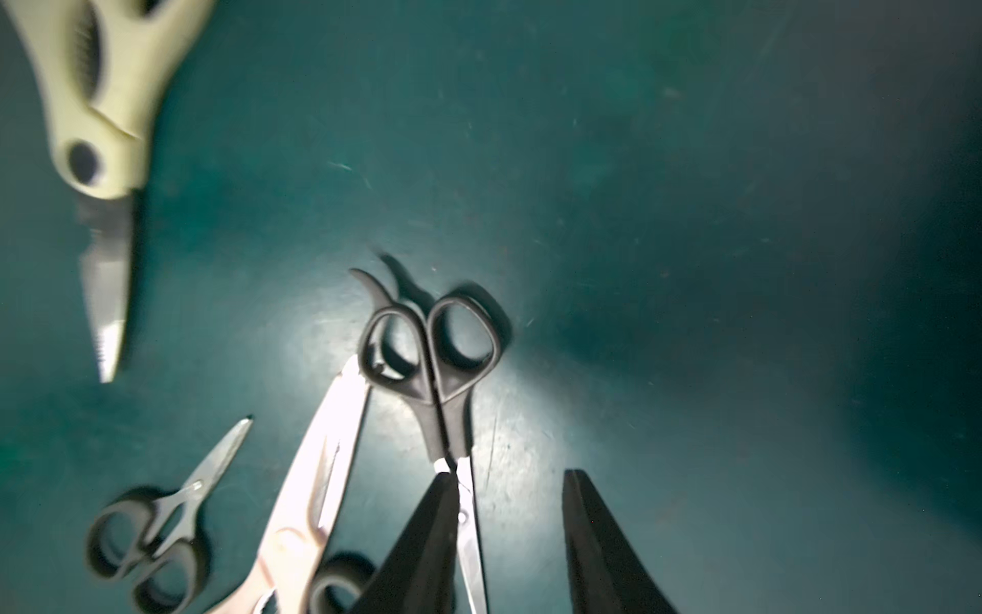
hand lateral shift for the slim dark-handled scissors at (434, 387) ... left 2.8 centimeters
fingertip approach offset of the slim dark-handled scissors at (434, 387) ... 4.7 centimeters
